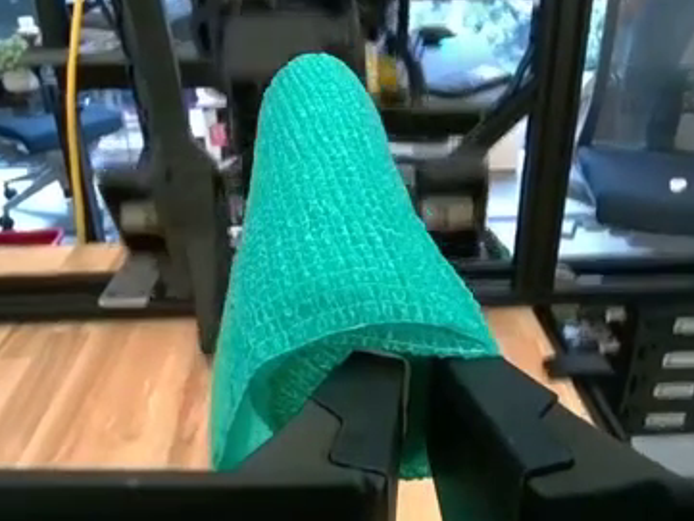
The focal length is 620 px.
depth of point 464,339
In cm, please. Approx. 9.0 cm
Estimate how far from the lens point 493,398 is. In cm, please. Approx. 7.4 cm
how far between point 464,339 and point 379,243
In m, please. Approx. 0.023 m
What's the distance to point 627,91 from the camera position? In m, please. Approx. 1.923 m
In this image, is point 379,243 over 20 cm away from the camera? No
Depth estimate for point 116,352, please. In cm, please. Approx. 60.5 cm
